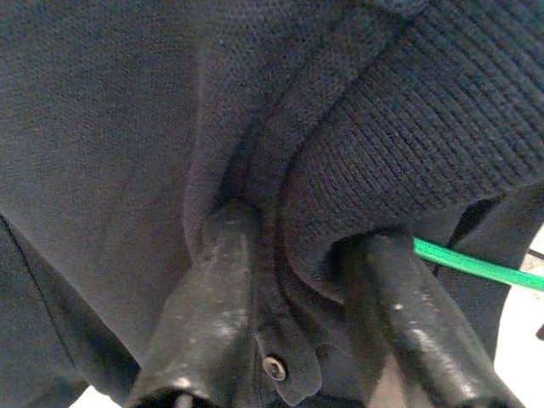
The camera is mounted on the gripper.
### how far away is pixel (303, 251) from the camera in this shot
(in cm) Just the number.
8.0

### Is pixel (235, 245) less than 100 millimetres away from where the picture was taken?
yes

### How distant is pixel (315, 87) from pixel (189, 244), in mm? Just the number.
58

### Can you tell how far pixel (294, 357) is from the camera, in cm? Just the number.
11.7

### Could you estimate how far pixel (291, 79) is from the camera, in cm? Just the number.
6.8

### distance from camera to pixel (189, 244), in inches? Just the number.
3.9

